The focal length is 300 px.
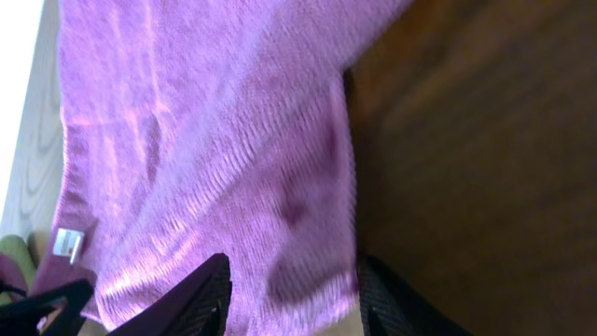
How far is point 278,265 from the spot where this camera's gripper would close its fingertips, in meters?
0.021

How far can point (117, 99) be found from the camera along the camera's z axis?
20.9 cm

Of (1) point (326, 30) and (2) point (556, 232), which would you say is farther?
(1) point (326, 30)

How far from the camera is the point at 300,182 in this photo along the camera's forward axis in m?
0.109

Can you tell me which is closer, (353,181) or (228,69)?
(353,181)

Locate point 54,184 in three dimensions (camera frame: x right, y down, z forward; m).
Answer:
(-0.272, 0.020, 0.338)

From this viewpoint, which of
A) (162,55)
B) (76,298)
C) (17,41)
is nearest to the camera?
(162,55)

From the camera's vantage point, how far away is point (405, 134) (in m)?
0.086

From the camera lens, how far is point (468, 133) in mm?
76

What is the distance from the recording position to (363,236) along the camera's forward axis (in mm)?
97

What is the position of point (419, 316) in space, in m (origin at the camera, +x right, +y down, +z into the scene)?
(0.026, 0.032, 0.064)

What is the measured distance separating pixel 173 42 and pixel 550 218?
0.570 feet

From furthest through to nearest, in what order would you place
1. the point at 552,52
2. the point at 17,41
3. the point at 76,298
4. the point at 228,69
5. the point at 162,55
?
the point at 17,41
the point at 76,298
the point at 162,55
the point at 228,69
the point at 552,52

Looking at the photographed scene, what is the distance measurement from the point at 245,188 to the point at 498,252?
0.280 ft

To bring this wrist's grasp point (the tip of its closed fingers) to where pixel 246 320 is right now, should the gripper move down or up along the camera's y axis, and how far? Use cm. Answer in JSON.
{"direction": "down", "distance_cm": 3.2}

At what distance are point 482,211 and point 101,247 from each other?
27.0 centimetres

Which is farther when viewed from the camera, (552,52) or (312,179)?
(312,179)

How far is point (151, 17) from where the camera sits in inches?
6.87

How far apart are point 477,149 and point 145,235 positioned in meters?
0.153

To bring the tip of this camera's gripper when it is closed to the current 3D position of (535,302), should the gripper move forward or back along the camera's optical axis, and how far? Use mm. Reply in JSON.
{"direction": "back", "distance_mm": 25}

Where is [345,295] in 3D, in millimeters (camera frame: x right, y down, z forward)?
(17, 43, 102)

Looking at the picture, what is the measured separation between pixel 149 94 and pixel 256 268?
0.408 feet

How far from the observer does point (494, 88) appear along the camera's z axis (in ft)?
0.236

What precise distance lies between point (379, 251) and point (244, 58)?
0.087 meters

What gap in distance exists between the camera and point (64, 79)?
0.251m

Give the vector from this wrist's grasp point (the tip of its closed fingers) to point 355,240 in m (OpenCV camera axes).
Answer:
(0.020, -0.011, 0.004)

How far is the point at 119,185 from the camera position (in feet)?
0.698
